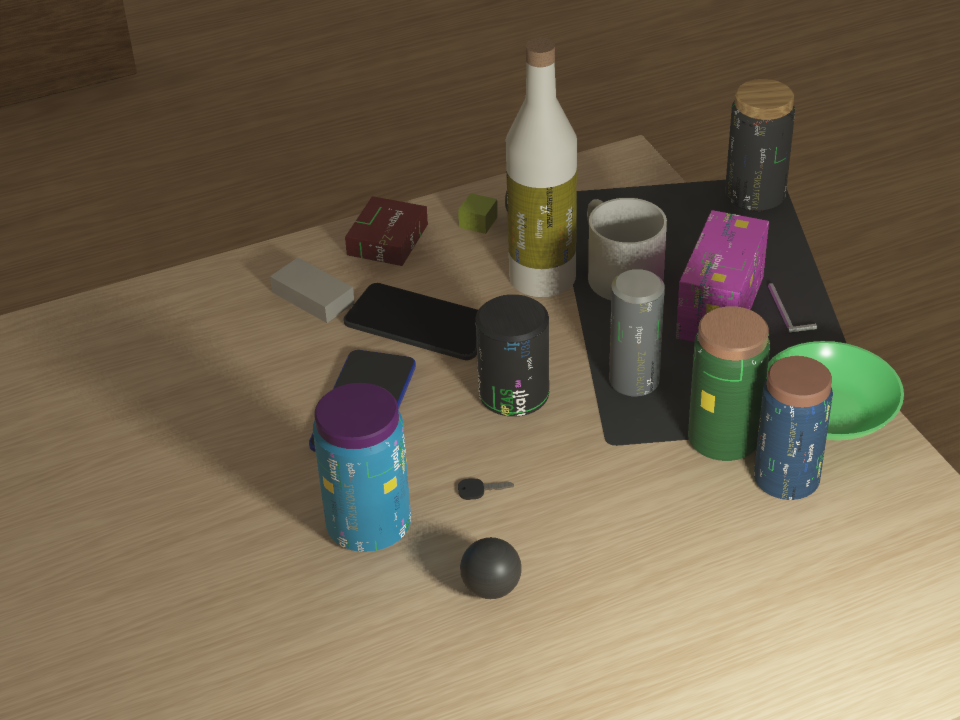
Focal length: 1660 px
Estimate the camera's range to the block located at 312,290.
approx. 1.85 m
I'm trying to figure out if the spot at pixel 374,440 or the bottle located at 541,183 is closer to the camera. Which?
the spot at pixel 374,440
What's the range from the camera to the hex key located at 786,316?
approx. 1.82 m
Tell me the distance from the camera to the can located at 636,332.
approx. 1.67 m
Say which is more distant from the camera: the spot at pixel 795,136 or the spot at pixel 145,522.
the spot at pixel 795,136
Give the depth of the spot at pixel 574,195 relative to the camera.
approx. 1.80 m
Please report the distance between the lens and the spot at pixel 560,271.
approx. 1.85 m
